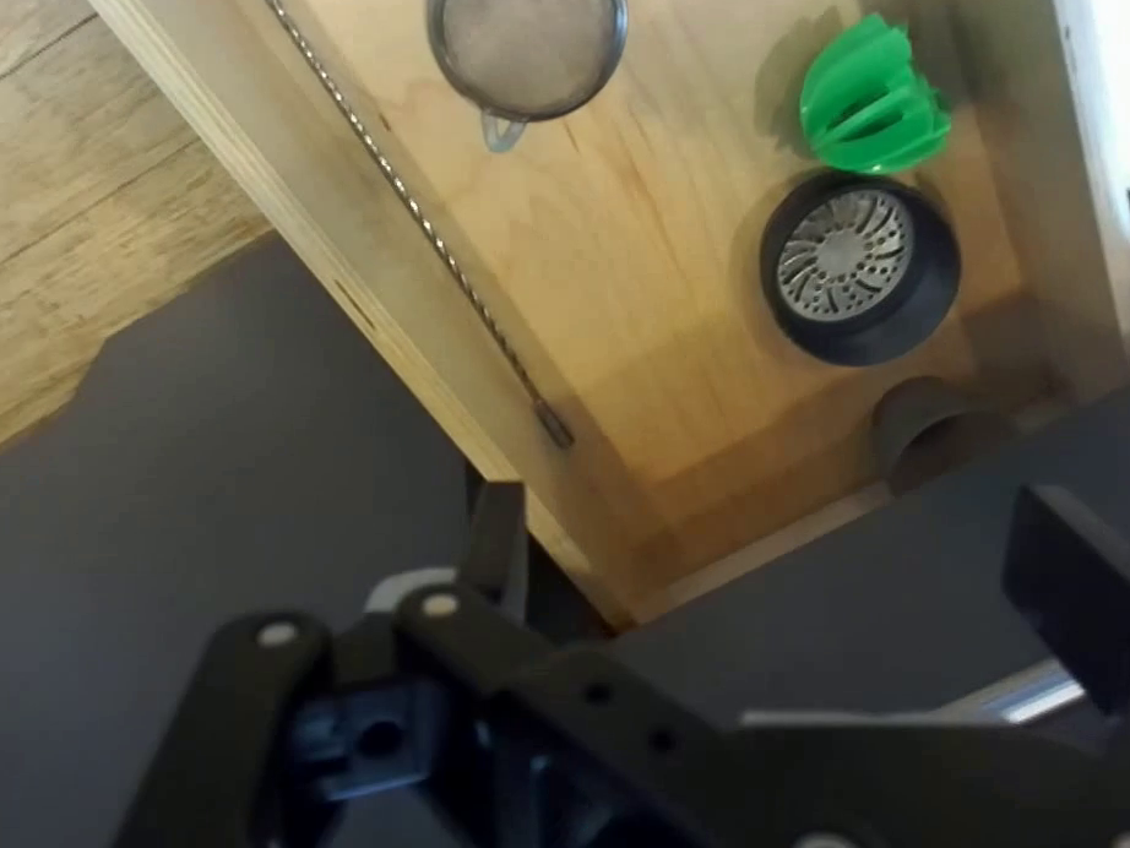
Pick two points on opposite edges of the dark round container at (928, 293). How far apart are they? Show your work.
True span ≈ 9.5 cm
Edges: (760, 259), (958, 283)
Span in pixels = √((958 − 760)² + (283 − 259)²) = 199 px
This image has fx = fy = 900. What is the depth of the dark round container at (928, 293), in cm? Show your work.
Depth = focal length × true span / span in pixels = 900 × 9.5 / 199 = 43.0 cm
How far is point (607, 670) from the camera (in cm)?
9.5
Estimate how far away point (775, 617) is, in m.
0.356
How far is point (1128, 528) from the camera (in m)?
0.314
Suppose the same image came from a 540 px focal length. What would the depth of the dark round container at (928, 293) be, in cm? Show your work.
Depth = focal length × true span / span in pixels = 540 × 9.5 / 199 = 25.8 cm
